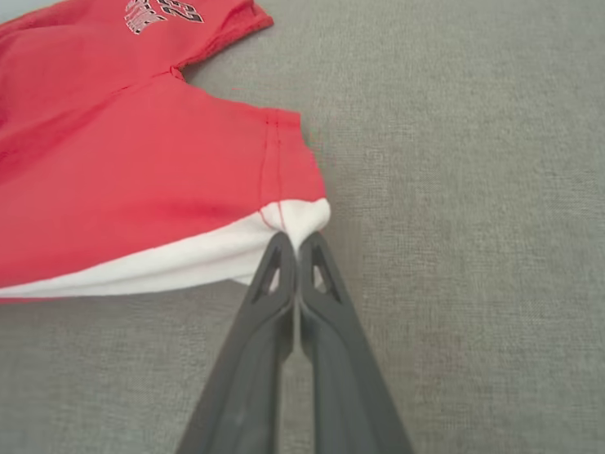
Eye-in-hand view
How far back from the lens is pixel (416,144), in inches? Somewhere near 8.7 in.
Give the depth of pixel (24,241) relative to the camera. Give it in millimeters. Approximately 201 mm.
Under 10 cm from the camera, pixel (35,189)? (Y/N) N
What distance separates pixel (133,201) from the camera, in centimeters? About 20.2 cm from the camera.
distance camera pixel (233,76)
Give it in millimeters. Around 277 mm.
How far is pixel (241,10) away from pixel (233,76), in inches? Best guess: 2.8 in.
